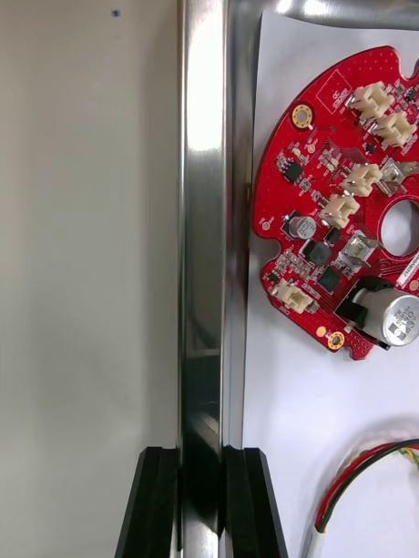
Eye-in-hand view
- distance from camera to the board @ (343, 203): 113 mm.
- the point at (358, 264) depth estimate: 121 mm.
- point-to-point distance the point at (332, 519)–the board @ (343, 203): 120 mm.
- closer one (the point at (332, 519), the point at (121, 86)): The point at (121, 86).
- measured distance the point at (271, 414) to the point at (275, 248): 59 mm.
